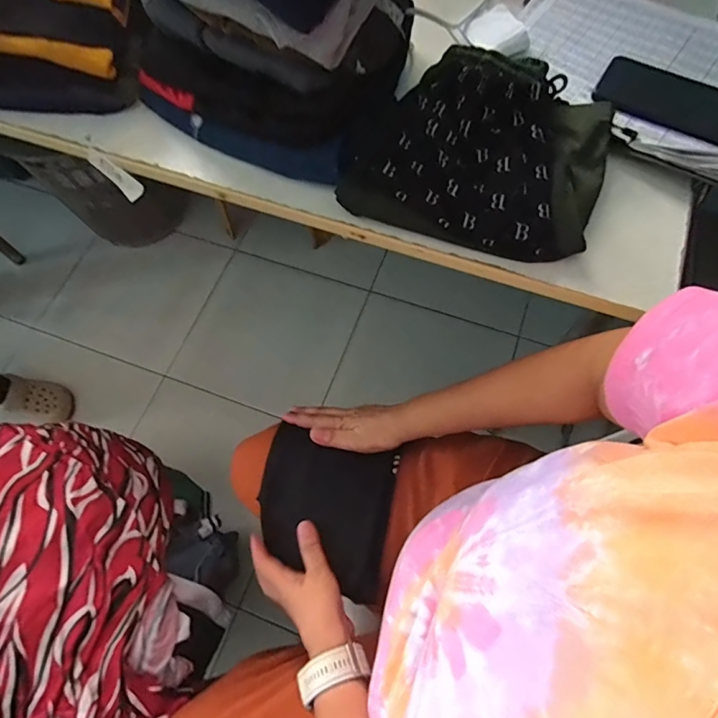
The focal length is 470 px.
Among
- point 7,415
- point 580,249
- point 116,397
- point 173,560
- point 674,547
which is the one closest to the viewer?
point 674,547

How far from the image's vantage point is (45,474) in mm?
607

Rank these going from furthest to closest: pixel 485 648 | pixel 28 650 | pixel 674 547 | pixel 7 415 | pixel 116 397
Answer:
pixel 116 397, pixel 7 415, pixel 28 650, pixel 485 648, pixel 674 547

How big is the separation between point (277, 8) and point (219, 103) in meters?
0.15

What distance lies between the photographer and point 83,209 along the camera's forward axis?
1.21m

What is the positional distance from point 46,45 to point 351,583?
2.142 ft

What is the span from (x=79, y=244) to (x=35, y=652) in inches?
48.78

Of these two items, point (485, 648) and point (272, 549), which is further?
point (272, 549)

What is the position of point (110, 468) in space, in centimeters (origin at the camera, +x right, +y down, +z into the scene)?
(-35.1, 15.5, 66.5)

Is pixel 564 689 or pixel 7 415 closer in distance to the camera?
pixel 564 689

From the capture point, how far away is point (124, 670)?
53.4cm

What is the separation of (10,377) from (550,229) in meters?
1.23

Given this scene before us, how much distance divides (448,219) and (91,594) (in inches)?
22.84

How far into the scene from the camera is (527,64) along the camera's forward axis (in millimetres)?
499

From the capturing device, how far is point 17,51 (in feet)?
1.60

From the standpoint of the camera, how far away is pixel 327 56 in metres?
0.41

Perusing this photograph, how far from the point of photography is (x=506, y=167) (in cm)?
45.3

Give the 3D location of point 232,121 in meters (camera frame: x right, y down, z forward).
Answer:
(-0.132, -0.247, 0.489)

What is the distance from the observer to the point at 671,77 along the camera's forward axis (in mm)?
543

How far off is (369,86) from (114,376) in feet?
3.67

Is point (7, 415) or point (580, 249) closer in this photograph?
point (580, 249)

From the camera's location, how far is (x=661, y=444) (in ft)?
1.00

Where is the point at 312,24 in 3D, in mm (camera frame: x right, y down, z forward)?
(-37, -269, 378)
